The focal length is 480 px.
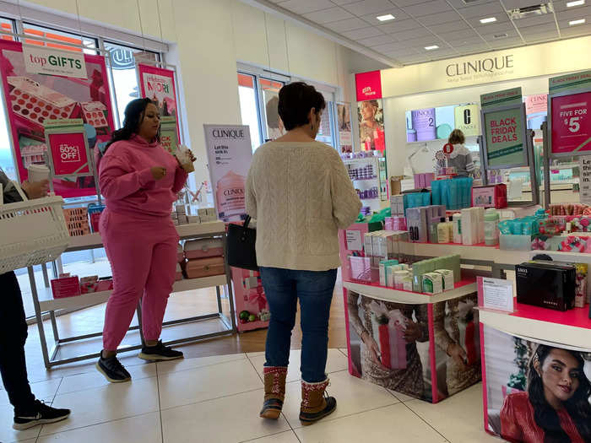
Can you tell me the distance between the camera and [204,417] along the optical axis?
2.57m

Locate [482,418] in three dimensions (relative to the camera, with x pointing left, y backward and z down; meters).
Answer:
(-0.88, -2.28, 0.93)

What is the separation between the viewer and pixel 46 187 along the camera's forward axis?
2432 mm

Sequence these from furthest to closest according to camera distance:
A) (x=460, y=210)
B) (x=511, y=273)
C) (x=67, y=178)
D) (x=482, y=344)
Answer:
(x=511, y=273) → (x=67, y=178) → (x=460, y=210) → (x=482, y=344)

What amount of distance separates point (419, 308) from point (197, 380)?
152cm

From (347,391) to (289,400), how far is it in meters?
0.33

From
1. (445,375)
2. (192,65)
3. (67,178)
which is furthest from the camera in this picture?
(192,65)

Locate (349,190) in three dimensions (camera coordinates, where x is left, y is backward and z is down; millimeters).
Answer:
(-243, -2188, -142)

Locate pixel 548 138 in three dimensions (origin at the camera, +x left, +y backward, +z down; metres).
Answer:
(-1.66, -3.16, -0.54)

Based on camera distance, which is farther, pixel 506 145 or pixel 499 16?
pixel 499 16

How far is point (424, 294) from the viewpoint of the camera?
7.89 feet

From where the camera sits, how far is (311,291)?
223 cm

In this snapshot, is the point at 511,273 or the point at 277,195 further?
the point at 511,273

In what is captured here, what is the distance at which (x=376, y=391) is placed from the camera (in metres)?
2.66

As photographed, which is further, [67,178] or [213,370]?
[67,178]

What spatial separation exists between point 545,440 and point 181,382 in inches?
81.5

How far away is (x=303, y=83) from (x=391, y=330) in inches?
52.9

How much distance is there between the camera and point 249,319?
4.00m

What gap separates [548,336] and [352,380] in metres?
1.28

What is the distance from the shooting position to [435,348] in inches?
94.7

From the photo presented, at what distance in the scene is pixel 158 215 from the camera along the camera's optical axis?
10.5 feet

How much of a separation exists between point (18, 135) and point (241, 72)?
4488mm

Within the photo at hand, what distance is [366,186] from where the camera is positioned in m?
8.68
